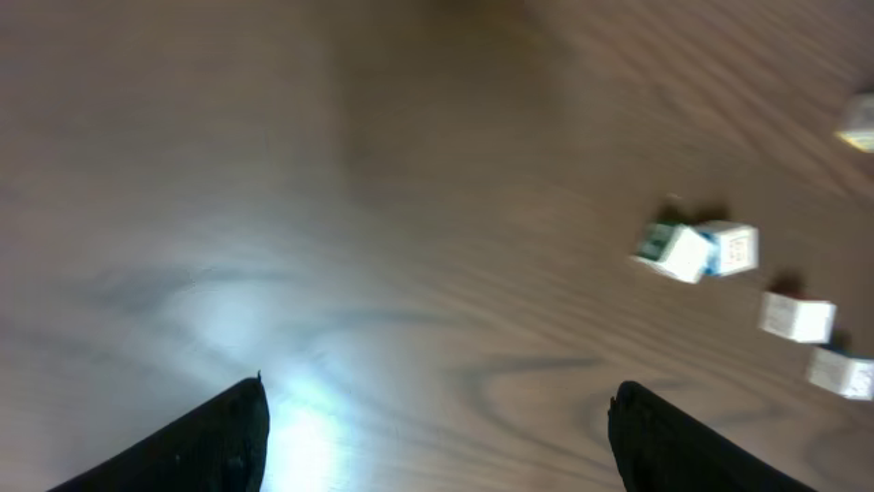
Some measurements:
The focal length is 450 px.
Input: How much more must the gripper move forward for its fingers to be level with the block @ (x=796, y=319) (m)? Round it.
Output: I'd say 0.20 meters.
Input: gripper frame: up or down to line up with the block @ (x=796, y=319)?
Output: Go down.
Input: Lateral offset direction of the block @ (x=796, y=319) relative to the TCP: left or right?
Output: Right for the block @ (x=796, y=319).
